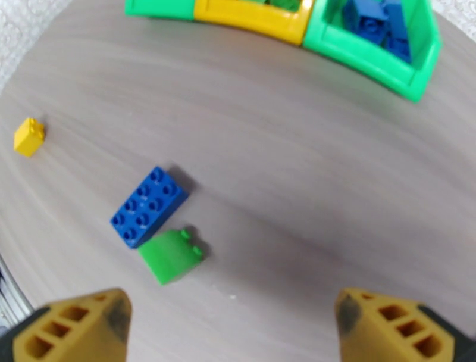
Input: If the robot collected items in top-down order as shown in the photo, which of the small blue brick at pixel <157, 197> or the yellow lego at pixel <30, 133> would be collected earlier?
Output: The yellow lego
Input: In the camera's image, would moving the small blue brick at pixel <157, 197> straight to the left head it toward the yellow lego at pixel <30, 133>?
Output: Yes
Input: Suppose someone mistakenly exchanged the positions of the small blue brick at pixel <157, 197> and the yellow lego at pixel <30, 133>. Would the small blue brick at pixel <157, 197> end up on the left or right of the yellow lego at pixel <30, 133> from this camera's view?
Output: Left
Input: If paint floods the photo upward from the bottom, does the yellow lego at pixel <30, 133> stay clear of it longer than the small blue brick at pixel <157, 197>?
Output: Yes
